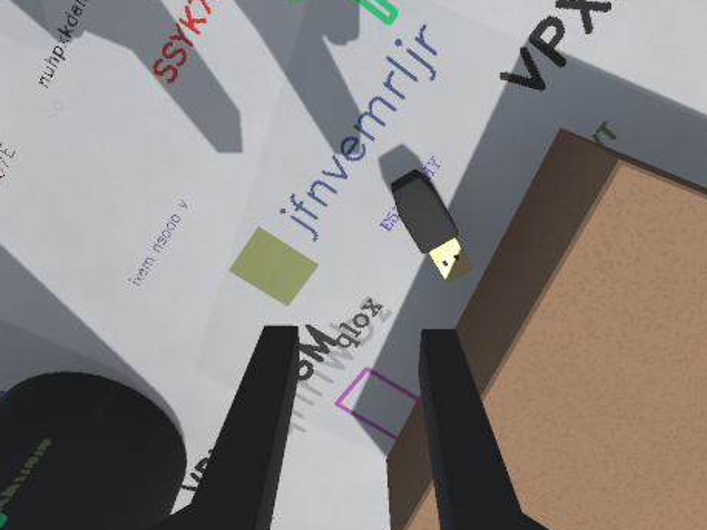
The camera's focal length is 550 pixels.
shallower of the spot at [108, 181] and the box near [608, 366] ... the box near [608, 366]
the spot at [613, 232] distance to camera ... 11.7 centimetres
estimated 3D distance, the plug near [429, 223] to the box near [608, 366] ... 5.6 centimetres
the plug near [429, 223] depth value ... 14.3 centimetres
the spot at [434, 529] depth estimate ... 15.4 centimetres
